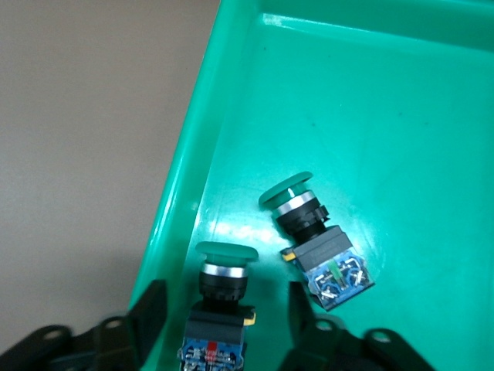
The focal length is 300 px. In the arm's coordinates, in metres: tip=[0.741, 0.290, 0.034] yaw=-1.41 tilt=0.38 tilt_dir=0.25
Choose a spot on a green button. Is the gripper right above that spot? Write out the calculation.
Green button: pixel (220, 305)
Spot straight below the gripper: (230, 294)
Gap right in the picture ≈ -0.006 m
Gap up in the picture ≈ -0.006 m
Picture right, in the arm's axes = (cos(yaw), sin(yaw)) = (cos(-1.41), sin(-1.41)) = (0.160, -0.987)
Picture up, in the arm's axes = (-sin(yaw), cos(yaw)) = (0.987, 0.160)
Move = gap right × picture right + gap up × picture up = -0.006 × (0.160, -0.987) + (-0.006) × (0.987, 0.160) = (-0.007, 0.005) m
Target = tip + move = (0.741, 0.290) + (-0.007, 0.005) = (0.734, 0.295) m
Length of the move = √((-0.007)² + 0.005²) = 0.009 m
Lined up (within 0.02 m)? 0.009 < 0.02, so yes
